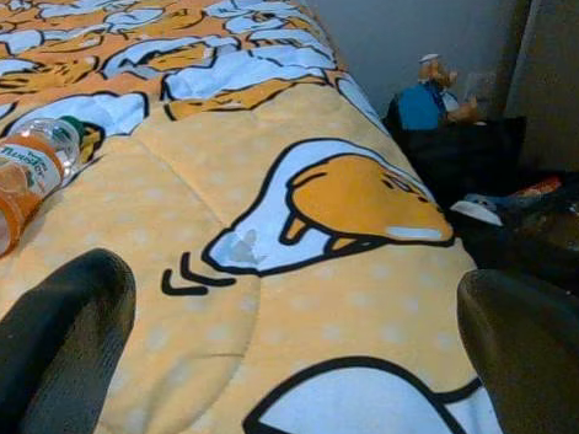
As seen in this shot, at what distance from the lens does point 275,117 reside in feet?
1.548

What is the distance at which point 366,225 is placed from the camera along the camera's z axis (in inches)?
13.01

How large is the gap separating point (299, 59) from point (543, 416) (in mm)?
618

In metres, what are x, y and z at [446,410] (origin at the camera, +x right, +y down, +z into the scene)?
(0.073, 0.090, 0.234)

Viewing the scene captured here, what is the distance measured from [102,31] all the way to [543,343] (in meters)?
0.930

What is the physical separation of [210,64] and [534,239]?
1.955 ft

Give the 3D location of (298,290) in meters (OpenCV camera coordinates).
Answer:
(0.004, 0.042, 0.281)

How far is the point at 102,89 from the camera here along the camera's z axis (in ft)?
1.892

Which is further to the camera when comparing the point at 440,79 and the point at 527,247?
the point at 440,79

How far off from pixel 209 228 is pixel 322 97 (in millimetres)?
251

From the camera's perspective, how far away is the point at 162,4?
103.4 cm

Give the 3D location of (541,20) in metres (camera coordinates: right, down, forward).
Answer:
(0.628, -0.491, 1.312)

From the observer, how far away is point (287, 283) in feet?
0.939

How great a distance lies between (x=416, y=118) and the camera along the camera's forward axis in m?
1.267

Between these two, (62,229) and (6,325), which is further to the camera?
(62,229)

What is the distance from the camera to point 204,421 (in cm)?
21.9

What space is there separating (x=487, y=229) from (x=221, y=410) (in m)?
0.786

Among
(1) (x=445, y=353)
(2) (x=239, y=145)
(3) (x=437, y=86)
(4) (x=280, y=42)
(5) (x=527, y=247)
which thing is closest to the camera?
(1) (x=445, y=353)

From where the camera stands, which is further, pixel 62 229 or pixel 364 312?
pixel 62 229

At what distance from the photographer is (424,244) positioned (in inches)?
13.05

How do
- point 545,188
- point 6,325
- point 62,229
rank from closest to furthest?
point 6,325 < point 62,229 < point 545,188

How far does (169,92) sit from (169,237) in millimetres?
282

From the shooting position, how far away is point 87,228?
1.084 ft
